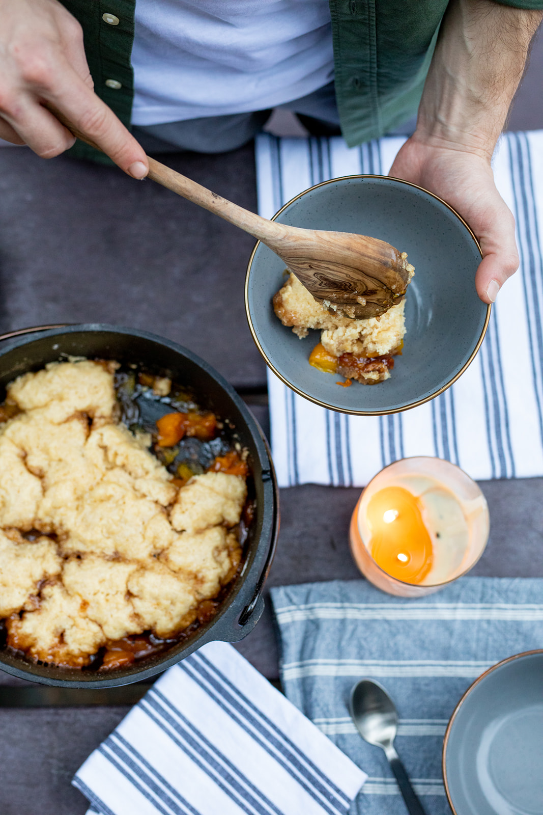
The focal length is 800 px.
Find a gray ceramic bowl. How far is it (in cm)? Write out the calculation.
Location: (426, 305)
Edge pixels: (350, 412), (408, 185)
Size in pixels = √((408 - 350)² + (412 - 185)²) = 234 px
True size ≈ 15.7 cm
Depth = focal length · true size / size in pixels = 800 · 15.7 / 234 = 53.7 cm
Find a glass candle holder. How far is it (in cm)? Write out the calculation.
Location: (419, 526)
Edge pixels: (367, 578), (468, 476)
Size in pixels = √((468 - 367)² + (578 - 476)²) = 144 px
True size ≈ 10.7 cm
Depth = focal length · true size / size in pixels = 800 · 10.7 / 144 = 59.4 cm
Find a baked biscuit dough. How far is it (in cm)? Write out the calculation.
Location: (337, 326)
Edge pixels: (274, 303), (400, 342)
Size in pixels = √((400 - 274)² + (342 - 303)²) = 132 px
True size ≈ 8.9 cm
Depth = focal length · true size / size in pixels = 800 · 8.9 / 132 = 53.9 cm
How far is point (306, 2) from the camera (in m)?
0.534
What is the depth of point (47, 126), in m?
0.456
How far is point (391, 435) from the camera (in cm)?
63.9
